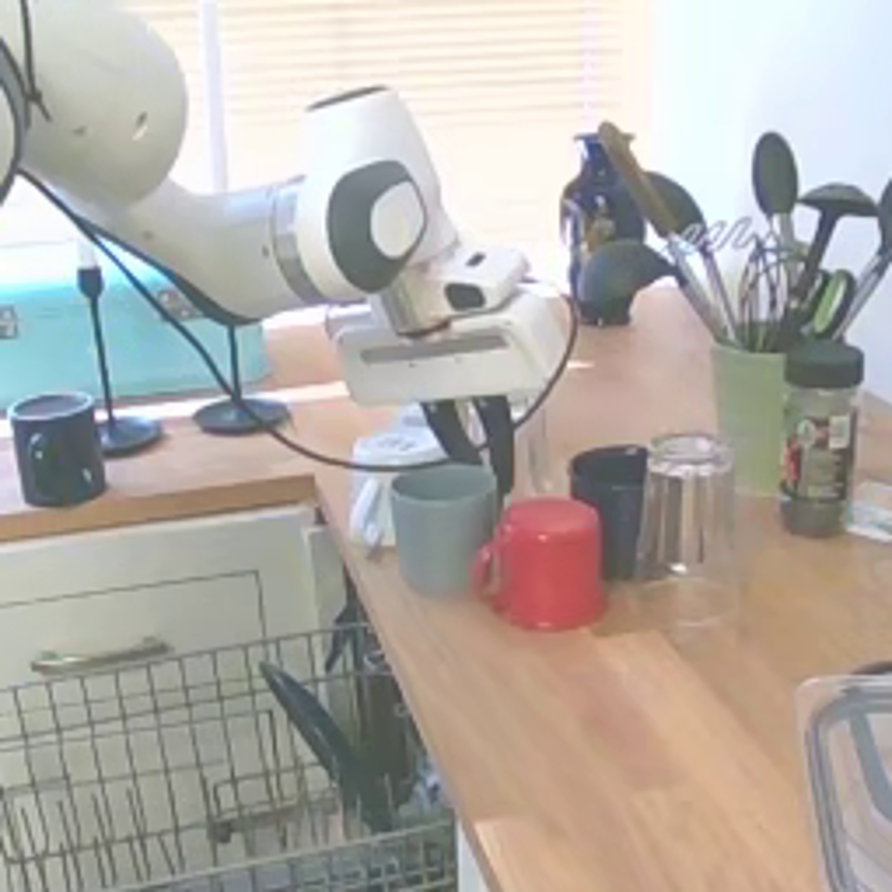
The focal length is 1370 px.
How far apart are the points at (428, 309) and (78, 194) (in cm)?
32.6
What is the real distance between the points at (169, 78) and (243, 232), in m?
0.201
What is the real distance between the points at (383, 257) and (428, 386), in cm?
18.5
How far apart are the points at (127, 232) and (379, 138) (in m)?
0.201
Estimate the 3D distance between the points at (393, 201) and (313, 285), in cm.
8.2
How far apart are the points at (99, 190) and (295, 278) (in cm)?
19.9
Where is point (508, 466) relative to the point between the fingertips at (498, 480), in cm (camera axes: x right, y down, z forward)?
0.8, -1.1, -1.7
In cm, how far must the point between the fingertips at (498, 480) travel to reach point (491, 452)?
3.9
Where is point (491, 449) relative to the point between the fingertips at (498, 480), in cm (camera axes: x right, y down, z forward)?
-0.8, -2.5, -3.4
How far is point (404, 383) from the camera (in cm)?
113.1
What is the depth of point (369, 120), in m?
0.988
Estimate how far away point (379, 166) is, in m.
0.972
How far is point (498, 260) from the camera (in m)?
1.047
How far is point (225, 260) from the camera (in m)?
0.985
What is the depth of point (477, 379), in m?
1.090
